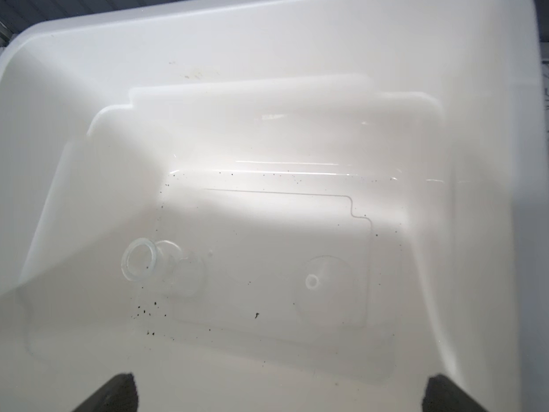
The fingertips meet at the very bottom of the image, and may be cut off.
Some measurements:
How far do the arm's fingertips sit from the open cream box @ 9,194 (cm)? 24.6
